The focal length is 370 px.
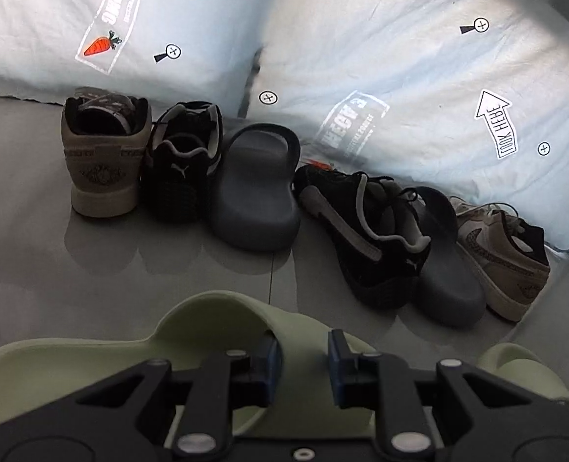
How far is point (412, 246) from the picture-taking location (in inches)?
11.71

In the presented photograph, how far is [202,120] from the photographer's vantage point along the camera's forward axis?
1.227 ft

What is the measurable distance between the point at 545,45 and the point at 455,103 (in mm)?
217

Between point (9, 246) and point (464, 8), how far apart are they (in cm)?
66.6

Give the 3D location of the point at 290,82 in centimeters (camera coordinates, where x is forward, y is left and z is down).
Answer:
(55.5, -0.8, -23.8)

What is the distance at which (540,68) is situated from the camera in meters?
0.482

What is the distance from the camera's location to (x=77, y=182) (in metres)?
0.299

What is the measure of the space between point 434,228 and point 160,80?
501mm

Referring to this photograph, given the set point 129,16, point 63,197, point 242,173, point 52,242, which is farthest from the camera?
point 129,16

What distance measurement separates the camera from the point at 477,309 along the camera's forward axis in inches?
13.49

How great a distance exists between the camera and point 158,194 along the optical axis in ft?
1.086

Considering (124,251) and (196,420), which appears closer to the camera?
(196,420)

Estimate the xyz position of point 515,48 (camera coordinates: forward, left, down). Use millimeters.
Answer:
(476, -386, -318)

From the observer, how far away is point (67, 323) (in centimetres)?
22.2

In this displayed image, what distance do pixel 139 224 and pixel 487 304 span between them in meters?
0.408

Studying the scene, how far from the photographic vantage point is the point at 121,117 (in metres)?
0.327

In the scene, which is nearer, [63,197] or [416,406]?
[416,406]

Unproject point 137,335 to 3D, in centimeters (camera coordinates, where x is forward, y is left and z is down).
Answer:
(23.7, 10.5, 7.3)

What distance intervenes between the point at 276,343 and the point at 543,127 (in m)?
0.682

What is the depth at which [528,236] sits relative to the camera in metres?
0.417

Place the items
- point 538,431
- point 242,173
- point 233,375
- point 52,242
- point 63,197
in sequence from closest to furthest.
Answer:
point 538,431 < point 233,375 < point 52,242 < point 63,197 < point 242,173

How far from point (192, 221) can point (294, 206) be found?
0.356ft

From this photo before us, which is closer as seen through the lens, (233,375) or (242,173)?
(233,375)
